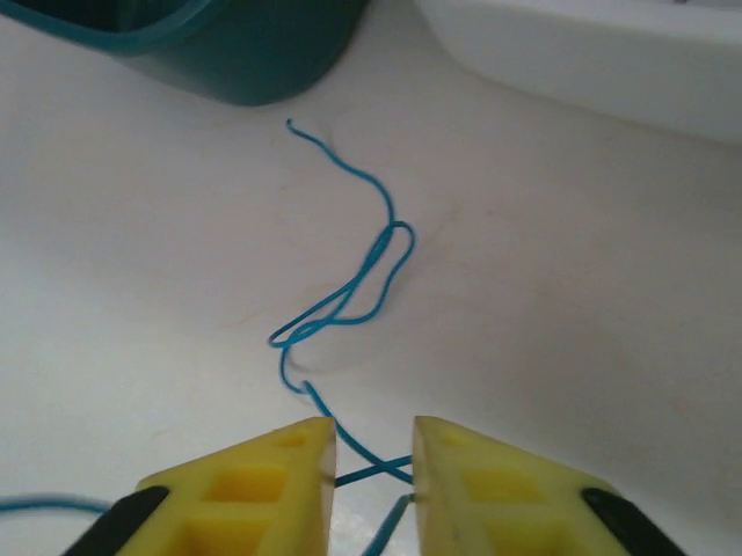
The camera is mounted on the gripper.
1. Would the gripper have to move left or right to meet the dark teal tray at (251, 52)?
Aligning the TCP with the dark teal tray at (251, 52) requires a shift to the left.
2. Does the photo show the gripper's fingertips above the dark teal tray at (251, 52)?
No.
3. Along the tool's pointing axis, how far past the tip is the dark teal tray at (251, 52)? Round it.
For the fingertips to be even with the dark teal tray at (251, 52), the arm must advance 9 cm.
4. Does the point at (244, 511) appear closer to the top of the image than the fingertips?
No.
